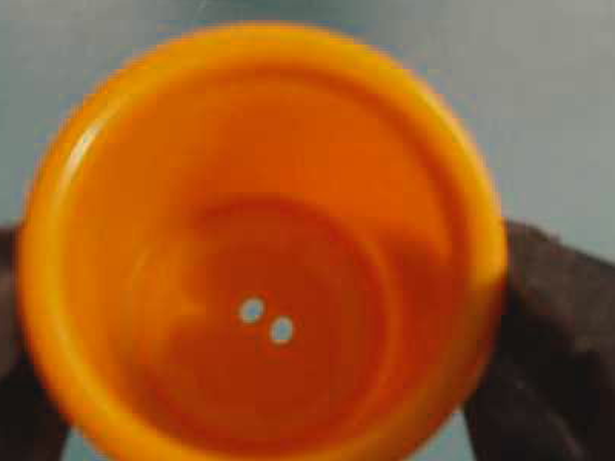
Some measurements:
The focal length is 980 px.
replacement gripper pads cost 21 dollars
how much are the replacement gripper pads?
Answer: 21 dollars
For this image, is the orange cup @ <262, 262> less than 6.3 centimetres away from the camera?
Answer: no
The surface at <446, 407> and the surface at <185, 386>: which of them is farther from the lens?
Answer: the surface at <185, 386>
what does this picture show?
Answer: it shows a blurry view down into an orange cup between two dark gripper fingers.
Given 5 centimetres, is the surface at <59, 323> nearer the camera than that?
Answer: no
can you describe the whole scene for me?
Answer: the camera is looking down into a round orange cup with two small pale spots at the bottom. dark gripper fingers sit on either side of it, and the background is a plain, blurry greyish surface.
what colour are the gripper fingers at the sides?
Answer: dark brown or blackish
